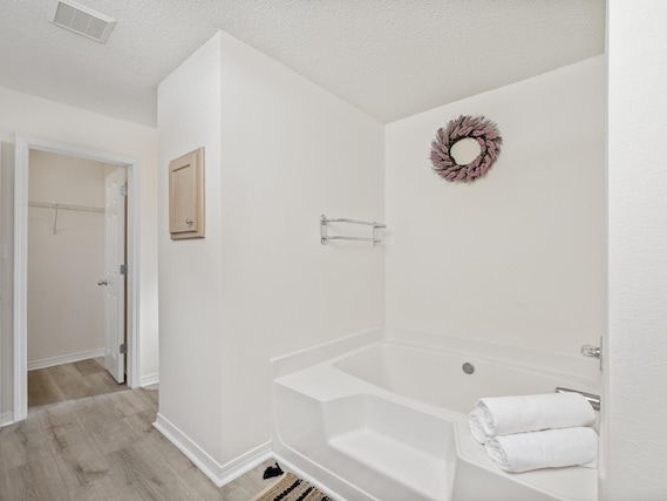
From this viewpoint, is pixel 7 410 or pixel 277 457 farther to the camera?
pixel 7 410

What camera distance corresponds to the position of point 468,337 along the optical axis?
7.27 feet

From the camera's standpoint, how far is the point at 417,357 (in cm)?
237

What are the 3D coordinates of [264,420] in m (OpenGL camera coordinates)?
(-0.38, -0.95, -1.82)

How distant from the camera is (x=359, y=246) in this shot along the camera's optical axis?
2462mm

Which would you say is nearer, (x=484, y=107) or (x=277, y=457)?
(x=277, y=457)

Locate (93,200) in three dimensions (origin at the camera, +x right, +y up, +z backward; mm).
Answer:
(-2669, 563, -3714)

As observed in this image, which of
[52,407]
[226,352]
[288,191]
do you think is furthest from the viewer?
[52,407]

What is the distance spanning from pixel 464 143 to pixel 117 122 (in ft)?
9.04

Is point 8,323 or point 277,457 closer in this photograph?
point 277,457

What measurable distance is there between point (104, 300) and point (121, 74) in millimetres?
2372

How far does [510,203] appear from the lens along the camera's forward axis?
6.75 ft

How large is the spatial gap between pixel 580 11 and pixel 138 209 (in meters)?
3.21

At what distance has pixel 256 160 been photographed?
5.86 ft

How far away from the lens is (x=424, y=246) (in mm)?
2470

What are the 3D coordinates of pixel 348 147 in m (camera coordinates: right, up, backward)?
(0.12, 0.77, -2.39)

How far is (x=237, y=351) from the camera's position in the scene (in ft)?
5.56

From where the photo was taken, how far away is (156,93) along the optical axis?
2280 mm

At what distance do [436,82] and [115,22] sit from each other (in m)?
1.77

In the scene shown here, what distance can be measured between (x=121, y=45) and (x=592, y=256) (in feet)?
9.23

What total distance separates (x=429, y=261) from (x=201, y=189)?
1658mm

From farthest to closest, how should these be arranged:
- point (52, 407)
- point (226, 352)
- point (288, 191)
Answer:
point (52, 407)
point (288, 191)
point (226, 352)

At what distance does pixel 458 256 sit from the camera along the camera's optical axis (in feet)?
7.49
